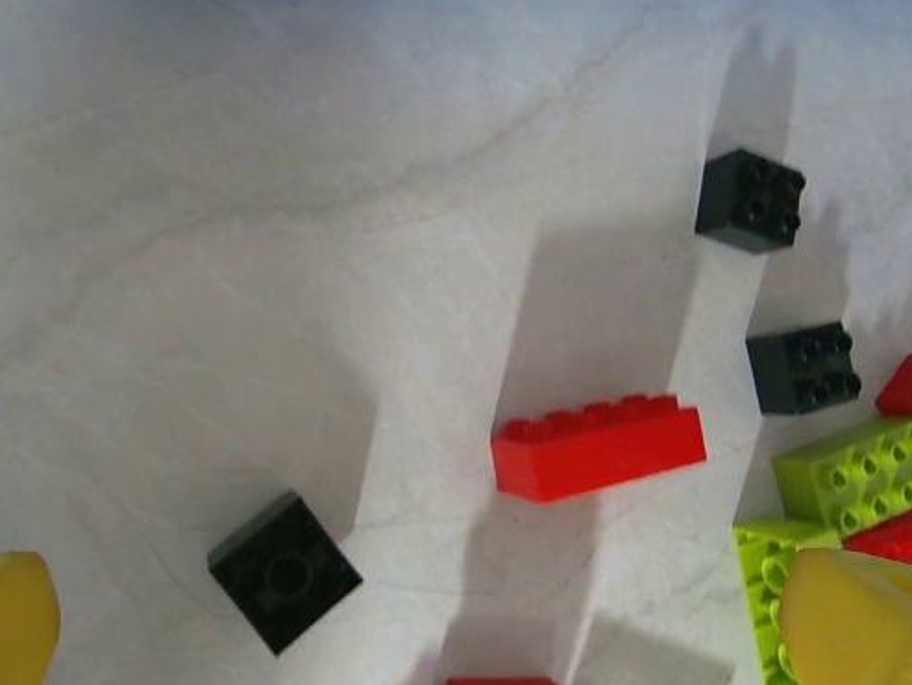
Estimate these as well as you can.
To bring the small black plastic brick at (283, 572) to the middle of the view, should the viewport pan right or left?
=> Left
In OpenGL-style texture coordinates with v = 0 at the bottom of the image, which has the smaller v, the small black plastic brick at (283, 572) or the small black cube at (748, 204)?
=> The small black plastic brick
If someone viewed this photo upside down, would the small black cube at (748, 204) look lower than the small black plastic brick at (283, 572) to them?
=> Yes
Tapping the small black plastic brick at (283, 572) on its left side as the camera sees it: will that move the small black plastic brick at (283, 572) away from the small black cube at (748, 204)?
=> No
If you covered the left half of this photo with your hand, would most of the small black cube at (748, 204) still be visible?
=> Yes
